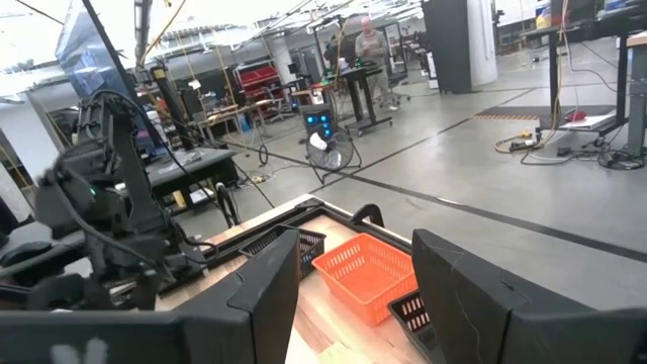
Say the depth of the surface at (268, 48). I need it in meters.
The surface at (268, 48) sits 4.781 m from the camera.

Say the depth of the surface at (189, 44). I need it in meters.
The surface at (189, 44) sits 4.401 m from the camera.

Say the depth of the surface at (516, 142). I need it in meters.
The surface at (516, 142) sits 3.073 m from the camera.

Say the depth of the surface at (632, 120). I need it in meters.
The surface at (632, 120) sits 2.289 m from the camera.

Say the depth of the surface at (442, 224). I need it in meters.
The surface at (442, 224) sits 2.214 m from the camera.

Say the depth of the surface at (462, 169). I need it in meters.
The surface at (462, 169) sits 2.945 m from the camera.

